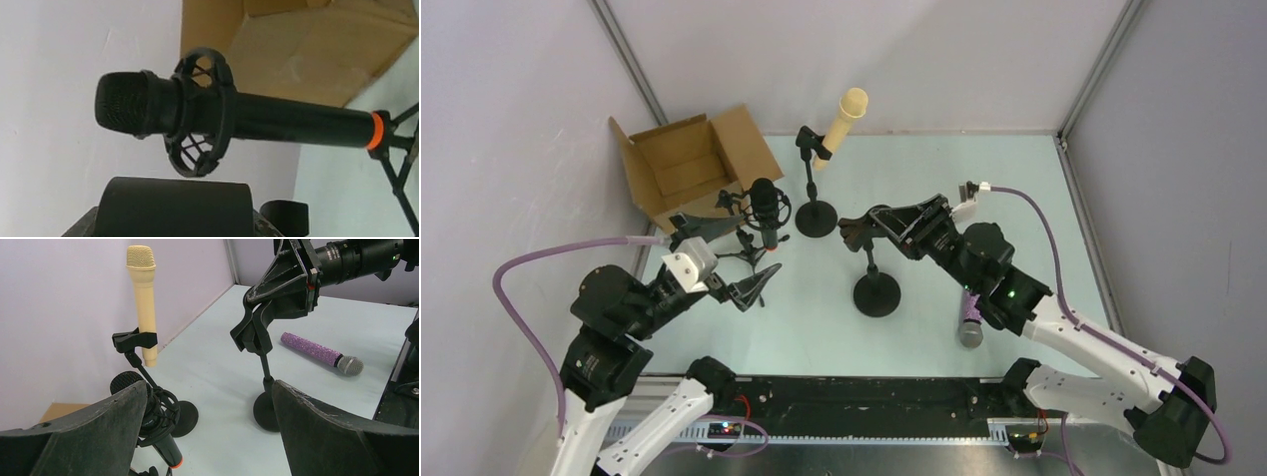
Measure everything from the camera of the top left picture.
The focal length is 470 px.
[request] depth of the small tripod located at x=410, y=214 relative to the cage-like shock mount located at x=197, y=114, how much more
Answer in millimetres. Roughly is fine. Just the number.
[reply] 157
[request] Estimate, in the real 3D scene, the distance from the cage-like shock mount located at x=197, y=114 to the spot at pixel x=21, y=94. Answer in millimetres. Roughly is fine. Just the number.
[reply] 478
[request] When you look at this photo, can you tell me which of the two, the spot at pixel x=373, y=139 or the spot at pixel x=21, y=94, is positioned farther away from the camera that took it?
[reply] spot at pixel x=21, y=94
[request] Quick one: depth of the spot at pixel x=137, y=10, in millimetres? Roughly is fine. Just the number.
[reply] 777
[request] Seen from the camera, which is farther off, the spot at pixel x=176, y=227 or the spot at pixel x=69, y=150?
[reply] spot at pixel x=69, y=150
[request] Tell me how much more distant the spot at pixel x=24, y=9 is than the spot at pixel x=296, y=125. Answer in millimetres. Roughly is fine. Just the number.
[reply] 343
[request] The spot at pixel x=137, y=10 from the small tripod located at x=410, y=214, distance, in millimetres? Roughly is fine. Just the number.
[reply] 513
